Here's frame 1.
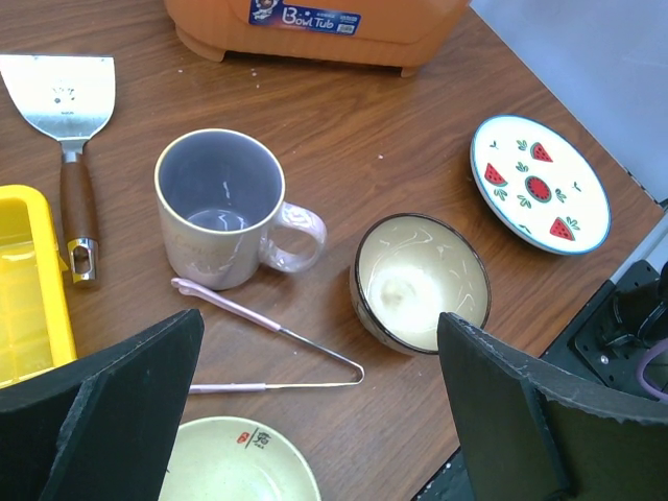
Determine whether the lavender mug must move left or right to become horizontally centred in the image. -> right
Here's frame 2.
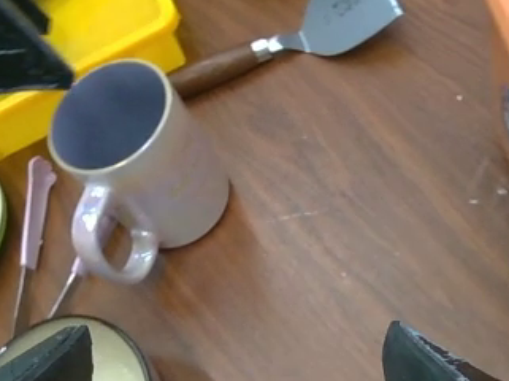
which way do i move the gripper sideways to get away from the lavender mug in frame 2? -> right
